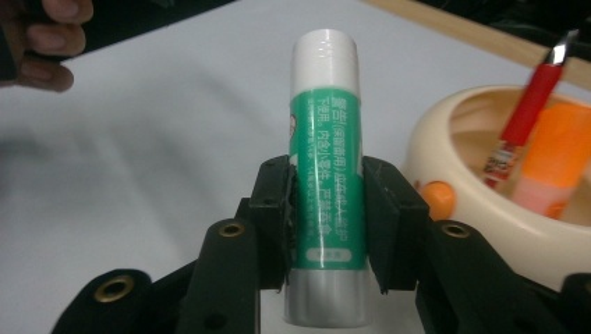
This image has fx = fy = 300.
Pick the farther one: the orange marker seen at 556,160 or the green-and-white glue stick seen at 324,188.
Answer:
orange marker
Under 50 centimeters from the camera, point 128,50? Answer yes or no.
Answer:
yes
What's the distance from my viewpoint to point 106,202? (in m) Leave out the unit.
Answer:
0.236
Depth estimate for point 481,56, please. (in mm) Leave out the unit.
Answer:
343
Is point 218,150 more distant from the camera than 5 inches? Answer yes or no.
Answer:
yes
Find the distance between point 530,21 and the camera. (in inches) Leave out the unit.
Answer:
62.8
